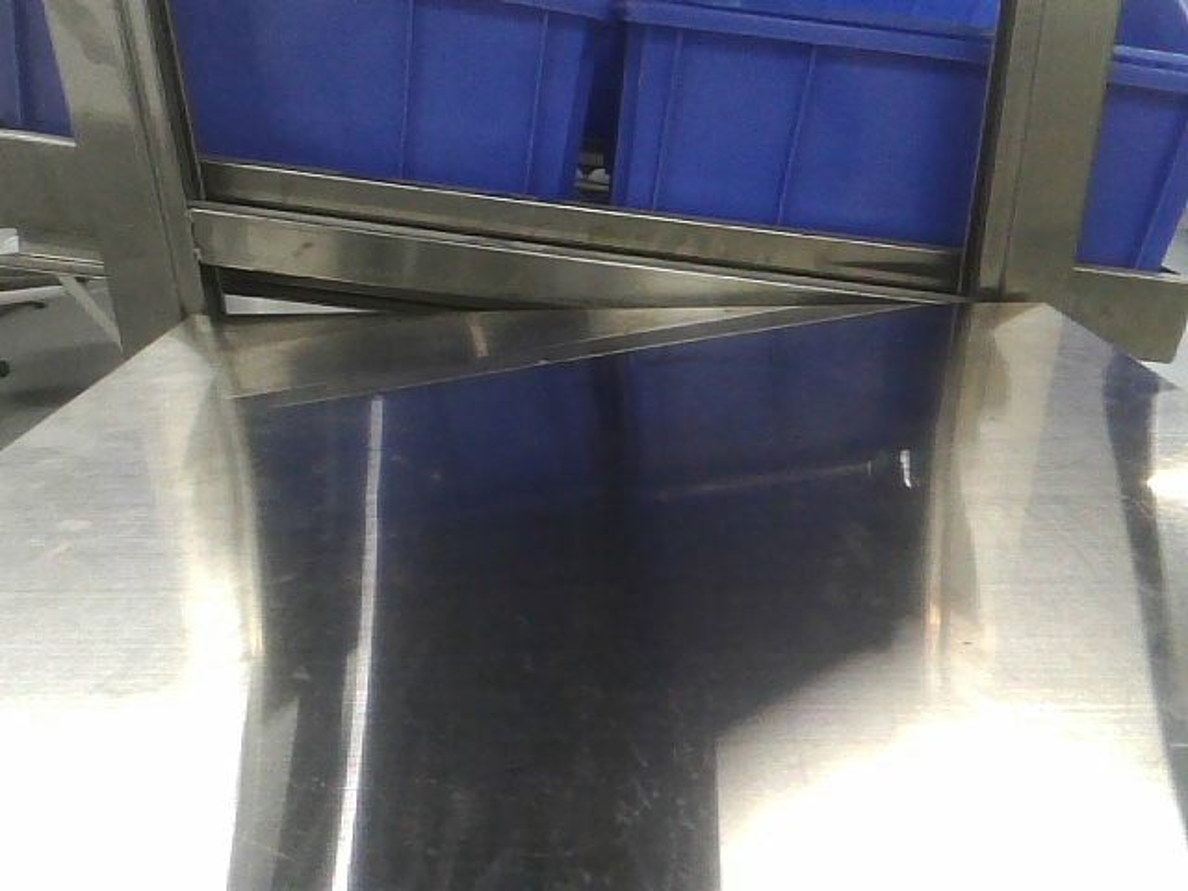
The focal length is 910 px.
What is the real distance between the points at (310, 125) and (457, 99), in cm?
11.8
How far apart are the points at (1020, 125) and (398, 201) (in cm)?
44.5
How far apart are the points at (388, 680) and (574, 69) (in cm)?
56.4
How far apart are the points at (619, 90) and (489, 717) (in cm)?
57.5
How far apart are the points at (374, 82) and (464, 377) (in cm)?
23.8
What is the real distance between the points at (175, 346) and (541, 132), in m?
0.323
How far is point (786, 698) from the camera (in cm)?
28.0
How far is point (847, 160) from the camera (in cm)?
70.8
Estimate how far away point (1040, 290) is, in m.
0.662
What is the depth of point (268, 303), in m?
0.743
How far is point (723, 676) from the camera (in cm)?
29.3
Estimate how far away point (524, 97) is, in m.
0.715
